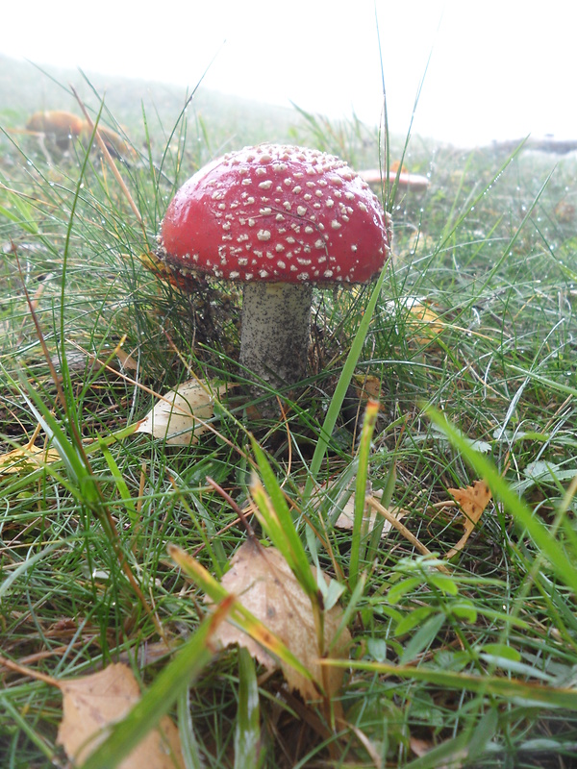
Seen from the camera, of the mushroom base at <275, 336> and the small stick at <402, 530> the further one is the mushroom base.
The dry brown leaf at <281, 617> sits 15.7 cm from the camera.
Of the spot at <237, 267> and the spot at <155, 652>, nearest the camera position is the spot at <155, 652>.
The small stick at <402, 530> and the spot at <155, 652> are 7.8 cm apart.
